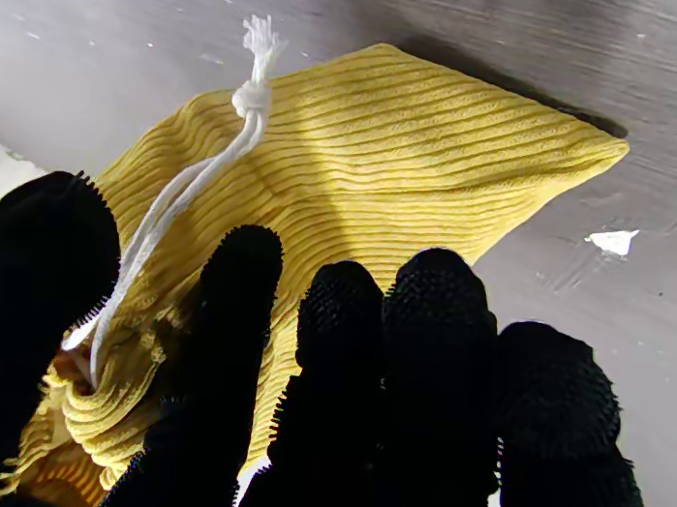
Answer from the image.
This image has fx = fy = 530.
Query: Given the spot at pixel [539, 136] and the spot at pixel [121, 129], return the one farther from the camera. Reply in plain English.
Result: I think the spot at pixel [121, 129].
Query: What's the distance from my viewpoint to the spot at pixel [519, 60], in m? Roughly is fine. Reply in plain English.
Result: The camera is 0.16 m from the spot at pixel [519, 60].
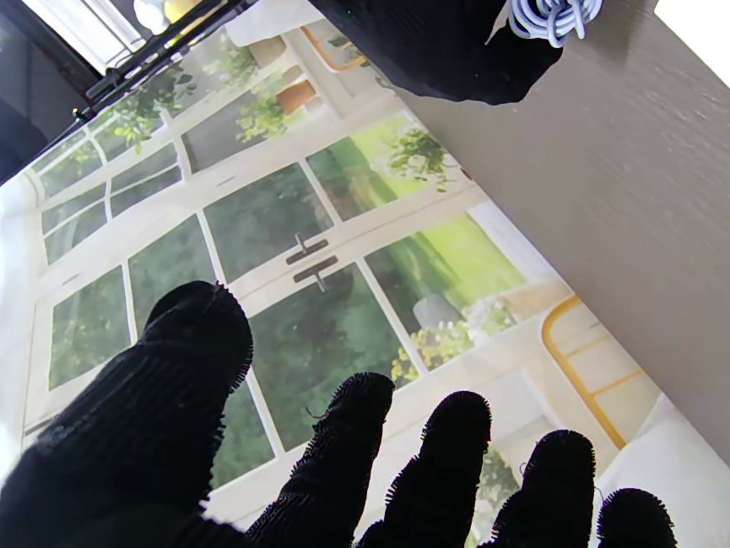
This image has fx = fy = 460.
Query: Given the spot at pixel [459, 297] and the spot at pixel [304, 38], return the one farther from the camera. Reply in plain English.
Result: I think the spot at pixel [304, 38].
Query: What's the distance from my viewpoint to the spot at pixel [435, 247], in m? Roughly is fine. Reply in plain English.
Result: The camera is 0.64 m from the spot at pixel [435, 247].
